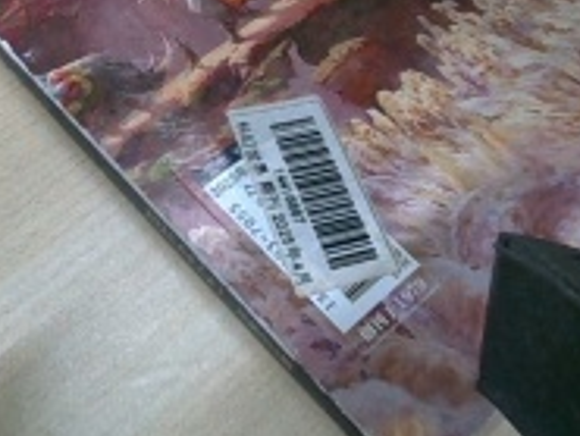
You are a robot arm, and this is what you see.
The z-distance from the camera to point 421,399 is 4 inches.
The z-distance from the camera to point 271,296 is 5 inches.
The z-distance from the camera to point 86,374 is 4 inches.
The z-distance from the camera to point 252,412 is 4 inches.
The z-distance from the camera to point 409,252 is 5 inches.
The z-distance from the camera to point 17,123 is 5 inches.
